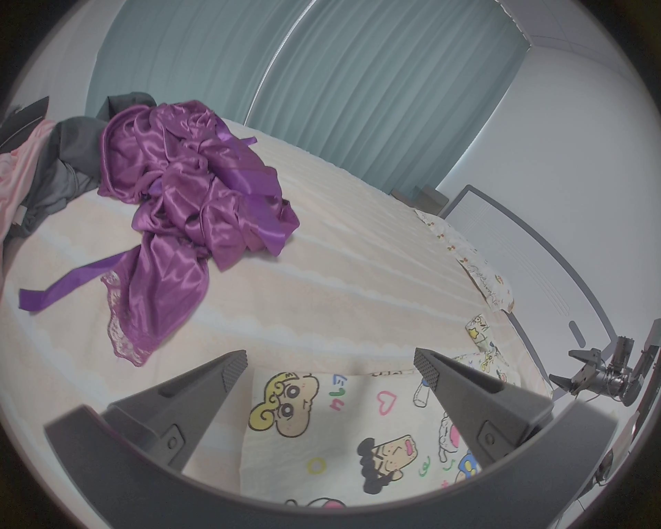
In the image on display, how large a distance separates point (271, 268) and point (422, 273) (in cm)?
34.3

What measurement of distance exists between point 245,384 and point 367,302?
15.5 centimetres

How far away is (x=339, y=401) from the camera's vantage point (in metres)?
0.11

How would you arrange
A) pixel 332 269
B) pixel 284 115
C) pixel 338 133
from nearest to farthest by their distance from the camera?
pixel 332 269 → pixel 284 115 → pixel 338 133

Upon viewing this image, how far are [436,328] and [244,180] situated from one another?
1.090 ft

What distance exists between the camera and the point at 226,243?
0.441 ft

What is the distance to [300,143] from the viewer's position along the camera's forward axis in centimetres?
107.3

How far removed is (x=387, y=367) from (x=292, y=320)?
9.9 cm

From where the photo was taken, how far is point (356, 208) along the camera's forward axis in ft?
1.57

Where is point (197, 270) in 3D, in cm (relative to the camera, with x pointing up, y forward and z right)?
(-0.4, 11.5, -9.9)

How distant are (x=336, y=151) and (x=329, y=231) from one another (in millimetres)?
1141

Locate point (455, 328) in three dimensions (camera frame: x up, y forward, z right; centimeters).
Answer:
(-11.7, 27.6, 23.3)

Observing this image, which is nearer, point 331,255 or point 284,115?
point 331,255

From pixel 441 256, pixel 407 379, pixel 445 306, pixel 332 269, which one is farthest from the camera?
pixel 441 256

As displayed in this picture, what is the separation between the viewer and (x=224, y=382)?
2.67 inches

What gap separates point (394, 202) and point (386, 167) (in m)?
0.51

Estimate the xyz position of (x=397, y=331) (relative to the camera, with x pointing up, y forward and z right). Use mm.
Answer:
(-78, 193, 79)

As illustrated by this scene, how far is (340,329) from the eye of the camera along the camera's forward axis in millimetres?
159

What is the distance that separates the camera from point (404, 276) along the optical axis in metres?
0.32

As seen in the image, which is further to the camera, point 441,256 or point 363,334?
point 441,256

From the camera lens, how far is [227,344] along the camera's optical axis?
10.7cm

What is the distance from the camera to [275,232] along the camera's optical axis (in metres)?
0.16
